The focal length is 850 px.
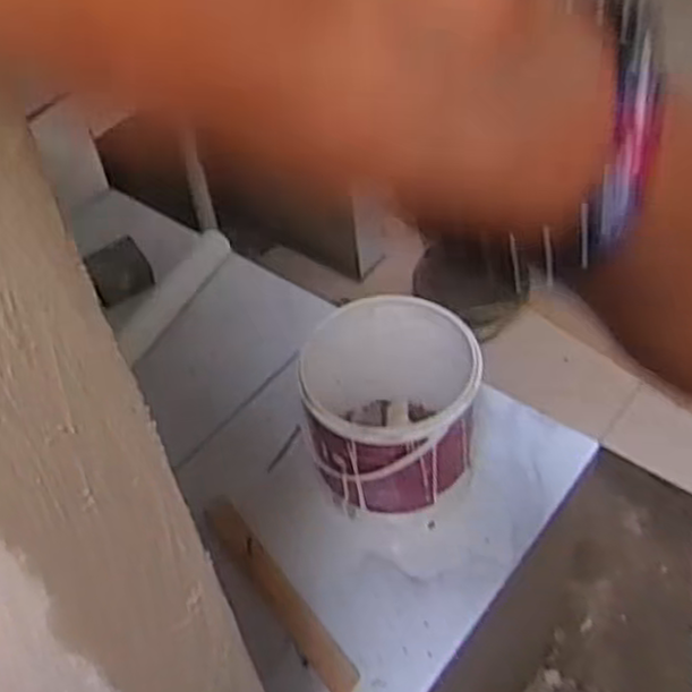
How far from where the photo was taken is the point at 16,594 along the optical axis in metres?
0.272

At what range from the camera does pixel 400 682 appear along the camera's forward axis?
855 millimetres

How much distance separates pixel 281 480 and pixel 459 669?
0.788 m

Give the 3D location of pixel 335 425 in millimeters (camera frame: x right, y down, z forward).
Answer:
(-10, 77, 822)

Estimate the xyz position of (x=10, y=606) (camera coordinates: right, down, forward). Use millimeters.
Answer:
(-108, 84, 272)

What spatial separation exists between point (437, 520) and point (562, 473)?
6.00 inches

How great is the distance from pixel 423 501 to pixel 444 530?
0.335 feet

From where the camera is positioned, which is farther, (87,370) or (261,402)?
(261,402)

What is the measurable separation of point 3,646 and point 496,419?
0.820 meters

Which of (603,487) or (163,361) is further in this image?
(603,487)

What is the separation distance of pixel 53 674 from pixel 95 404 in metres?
0.121

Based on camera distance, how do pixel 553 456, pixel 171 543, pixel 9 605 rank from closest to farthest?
1. pixel 9 605
2. pixel 171 543
3. pixel 553 456

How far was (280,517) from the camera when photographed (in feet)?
3.210

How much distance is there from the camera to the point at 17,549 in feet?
0.863

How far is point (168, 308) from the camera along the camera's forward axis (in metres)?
1.148

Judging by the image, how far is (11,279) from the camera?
0.691 ft

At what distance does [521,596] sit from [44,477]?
1.537 meters

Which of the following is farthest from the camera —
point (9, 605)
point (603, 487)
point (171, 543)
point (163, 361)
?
point (603, 487)

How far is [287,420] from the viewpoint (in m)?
1.062

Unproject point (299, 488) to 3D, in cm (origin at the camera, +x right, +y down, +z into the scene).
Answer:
(-5.5, 16.9, 100.9)

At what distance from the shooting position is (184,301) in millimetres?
1138

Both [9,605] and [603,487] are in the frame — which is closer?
[9,605]

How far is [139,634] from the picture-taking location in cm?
34.6
